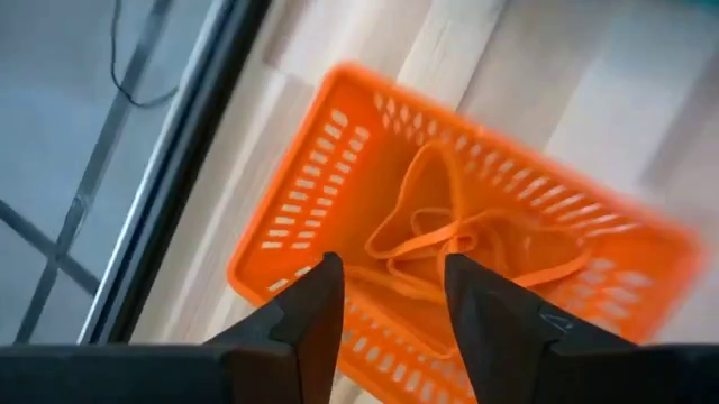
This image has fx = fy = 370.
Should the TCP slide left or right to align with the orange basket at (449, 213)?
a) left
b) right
b

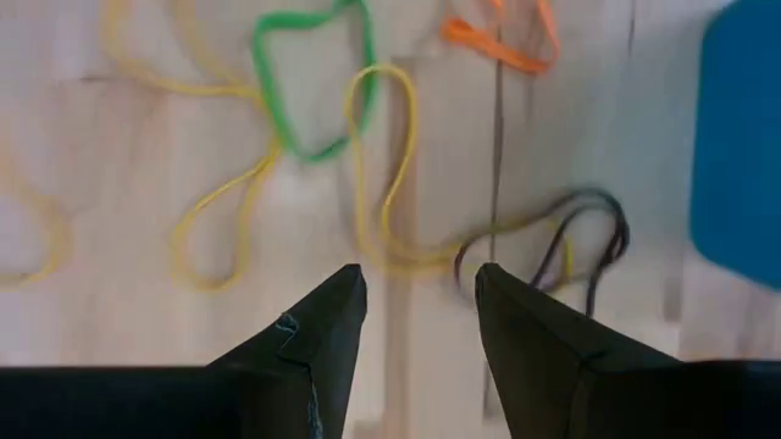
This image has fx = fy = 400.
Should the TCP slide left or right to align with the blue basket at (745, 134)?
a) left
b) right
b

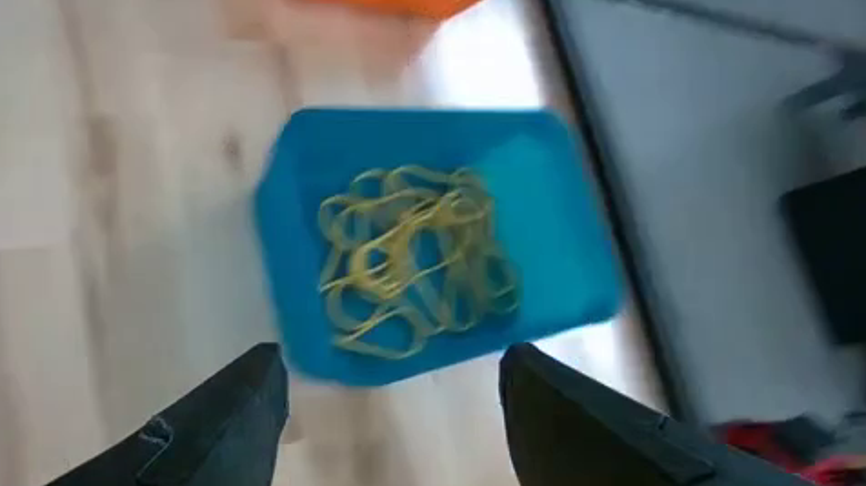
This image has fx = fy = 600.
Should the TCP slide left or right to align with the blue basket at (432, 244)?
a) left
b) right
b

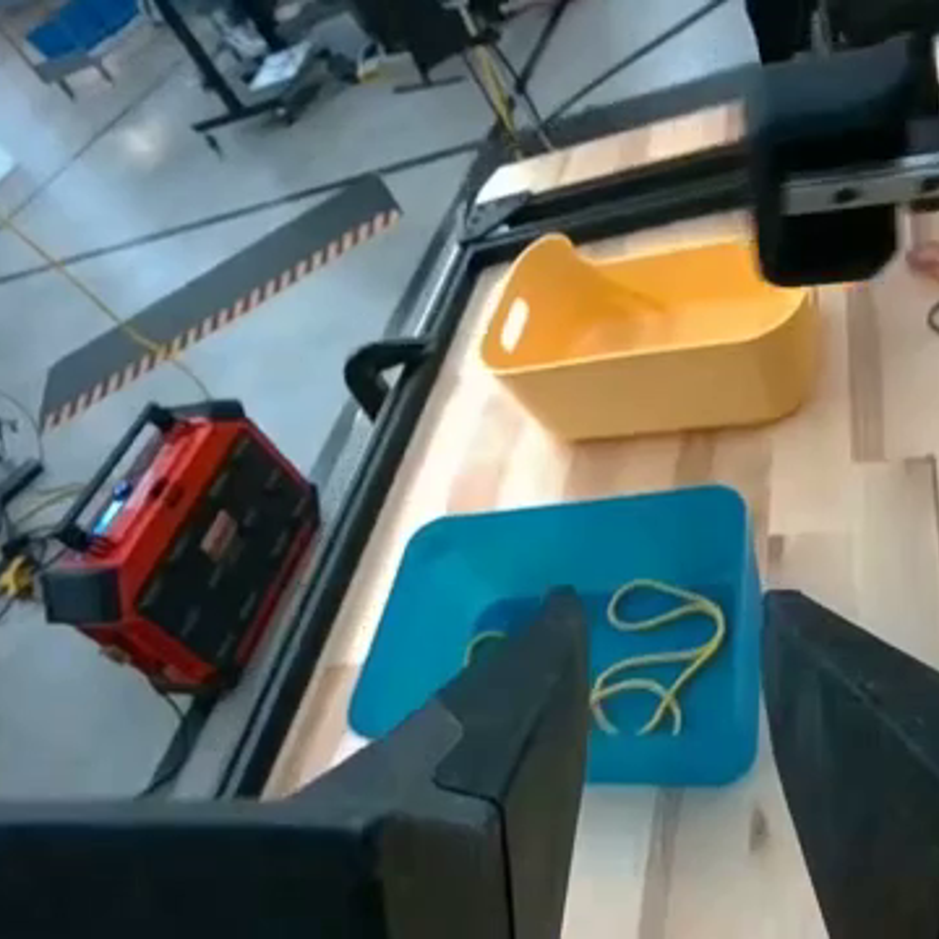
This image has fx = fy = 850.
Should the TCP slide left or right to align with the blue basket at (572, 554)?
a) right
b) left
b

